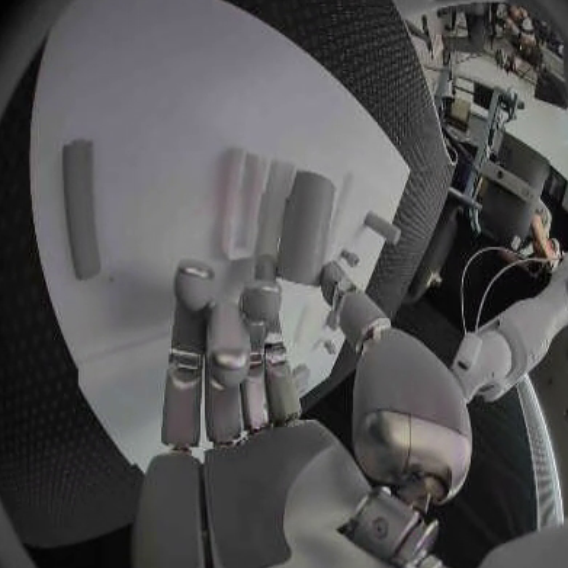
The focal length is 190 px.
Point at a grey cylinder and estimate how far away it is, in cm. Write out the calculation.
Position in the image: (307, 227)
Edges: (284, 224), (328, 231)
Size in the image = √((328 − 284)² + (231 − 224)²) = 45 px
Real size ≈ 3.0 cm
Depth = focal length × real size ÷ size in the image = 190 × 3.0 ÷ 45 = 12.7 cm
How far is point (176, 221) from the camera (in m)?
0.09
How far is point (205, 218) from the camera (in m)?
0.10
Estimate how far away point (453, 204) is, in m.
1.01
